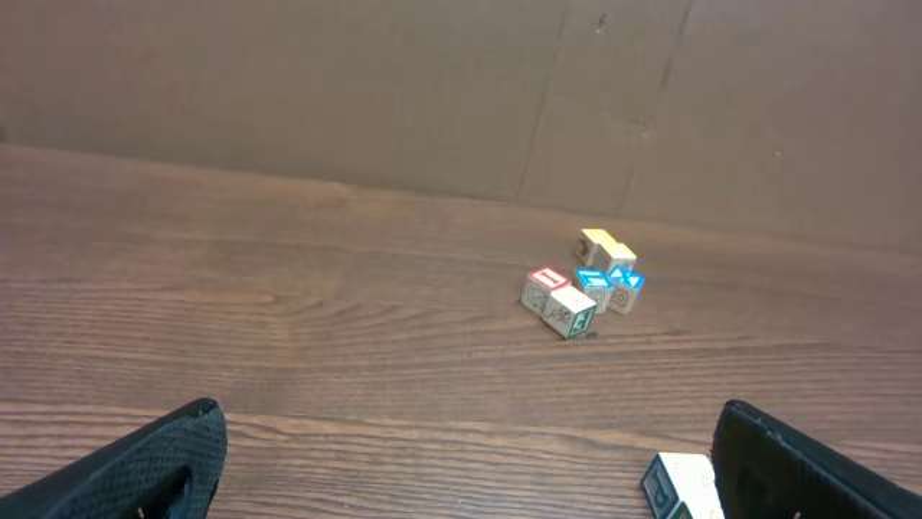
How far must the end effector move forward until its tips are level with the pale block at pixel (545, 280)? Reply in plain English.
29.3 cm.

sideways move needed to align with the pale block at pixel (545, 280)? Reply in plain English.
Just about 7.3 cm right.

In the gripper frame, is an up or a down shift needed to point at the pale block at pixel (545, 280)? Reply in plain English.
Shift down.

